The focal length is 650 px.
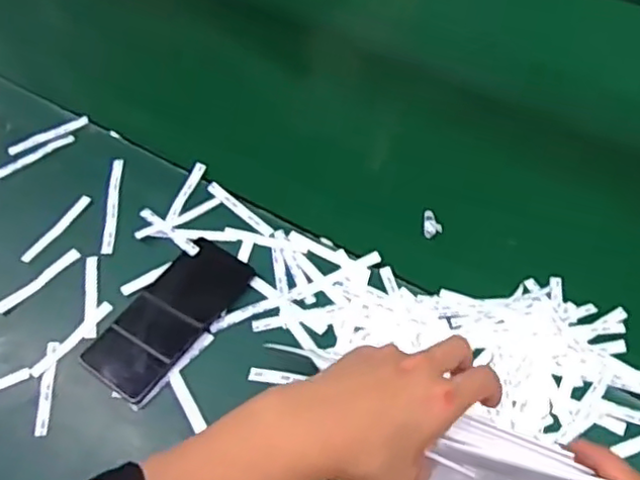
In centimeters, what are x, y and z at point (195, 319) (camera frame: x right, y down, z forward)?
(-11.2, 7.7, 60.0)

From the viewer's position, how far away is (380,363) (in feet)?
1.303

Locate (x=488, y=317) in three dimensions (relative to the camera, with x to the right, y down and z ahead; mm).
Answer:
(153, 73, 566)

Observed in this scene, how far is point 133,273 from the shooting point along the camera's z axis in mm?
641

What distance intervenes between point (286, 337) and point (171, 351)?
10.3cm

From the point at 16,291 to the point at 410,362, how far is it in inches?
16.82

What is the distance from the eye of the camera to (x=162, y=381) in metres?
0.569

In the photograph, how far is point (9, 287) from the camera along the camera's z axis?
650mm

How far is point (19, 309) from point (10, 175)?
0.179 m

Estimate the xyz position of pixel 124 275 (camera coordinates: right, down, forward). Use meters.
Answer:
(-0.186, 0.038, 0.641)

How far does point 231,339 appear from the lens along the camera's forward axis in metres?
0.590

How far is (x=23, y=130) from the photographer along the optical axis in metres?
0.786

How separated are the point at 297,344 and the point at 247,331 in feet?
0.162

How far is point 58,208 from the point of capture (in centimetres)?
69.6

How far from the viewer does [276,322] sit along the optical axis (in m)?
0.594

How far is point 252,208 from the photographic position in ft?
2.216
